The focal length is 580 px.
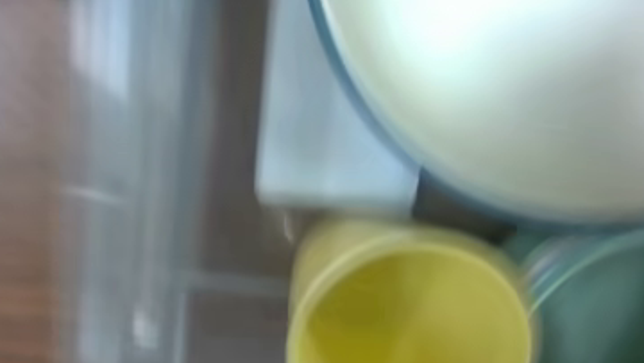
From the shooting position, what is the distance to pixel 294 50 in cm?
24.5

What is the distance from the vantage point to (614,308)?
247mm

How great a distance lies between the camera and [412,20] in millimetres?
221

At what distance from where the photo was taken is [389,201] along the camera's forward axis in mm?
260

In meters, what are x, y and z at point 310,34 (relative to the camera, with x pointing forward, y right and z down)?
(0.245, -0.005, -0.060)

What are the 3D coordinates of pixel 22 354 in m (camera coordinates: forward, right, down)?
(0.254, -0.138, 0.080)

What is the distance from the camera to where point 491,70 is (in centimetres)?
23.1

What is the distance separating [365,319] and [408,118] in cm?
8.8

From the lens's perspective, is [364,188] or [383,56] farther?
[364,188]

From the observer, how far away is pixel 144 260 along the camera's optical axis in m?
0.254

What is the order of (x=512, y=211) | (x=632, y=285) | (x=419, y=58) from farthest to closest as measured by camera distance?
1. (x=632, y=285)
2. (x=419, y=58)
3. (x=512, y=211)

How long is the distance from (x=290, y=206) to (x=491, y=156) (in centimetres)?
8.9

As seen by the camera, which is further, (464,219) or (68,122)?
(464,219)

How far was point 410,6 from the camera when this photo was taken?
0.220m

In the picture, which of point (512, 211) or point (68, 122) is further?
point (68, 122)

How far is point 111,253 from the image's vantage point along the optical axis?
9.91 inches

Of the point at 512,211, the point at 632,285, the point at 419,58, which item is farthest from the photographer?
the point at 632,285

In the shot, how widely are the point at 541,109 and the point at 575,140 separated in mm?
17

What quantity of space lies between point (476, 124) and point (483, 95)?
1.5 cm

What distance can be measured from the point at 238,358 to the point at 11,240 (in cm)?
11.5

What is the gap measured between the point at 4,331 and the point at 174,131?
0.121m

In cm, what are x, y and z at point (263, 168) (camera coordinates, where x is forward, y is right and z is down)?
(25.2, -2.6, -0.5)

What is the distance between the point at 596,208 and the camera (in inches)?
8.01
